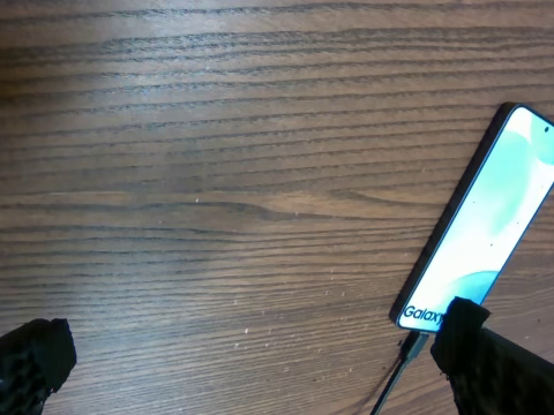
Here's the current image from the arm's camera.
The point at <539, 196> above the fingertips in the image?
Yes
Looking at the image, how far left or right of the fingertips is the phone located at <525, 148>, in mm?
176 millimeters to the right
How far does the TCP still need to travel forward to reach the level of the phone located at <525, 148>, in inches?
About 6.0 inches
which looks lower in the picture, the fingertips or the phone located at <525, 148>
The fingertips
